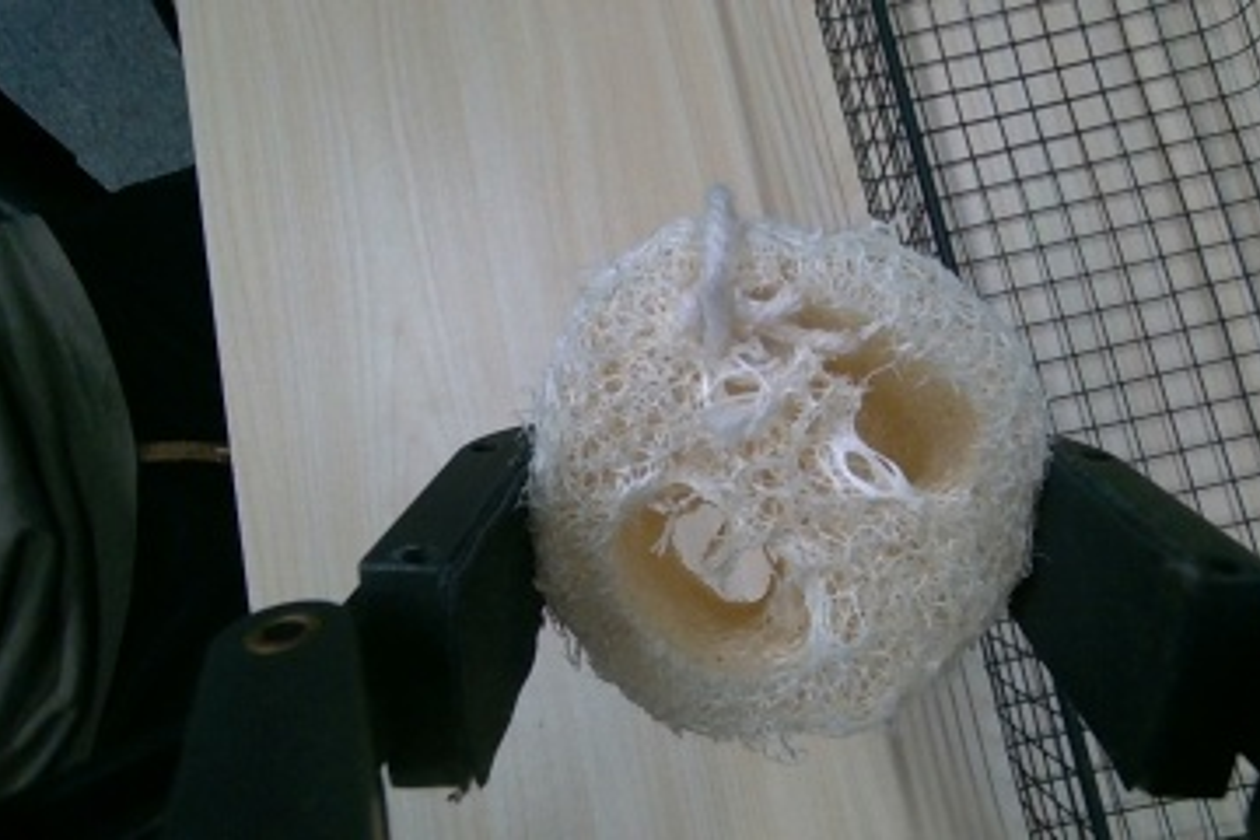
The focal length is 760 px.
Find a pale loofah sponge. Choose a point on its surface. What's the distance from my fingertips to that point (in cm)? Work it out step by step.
Where the fingertips would meet: at (762, 464), depth ≈ 11.2 cm
Pale loofah sponge: at (792, 418), depth ≈ 7.5 cm
Ahead = object depth − fingertip depth = 7.5 − 11.2 = -3.7 cm
Right of the fingertips ≈ 0.0 cm
Down from the fingertips ≈ -0.7 cm
Total distance = √(ahead² + right² + down²) = √((-3.7)² + 0.0² + (-0.7)²) = 3.8 cm
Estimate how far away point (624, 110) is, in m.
0.284
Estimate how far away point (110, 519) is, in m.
0.358
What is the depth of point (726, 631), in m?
0.078
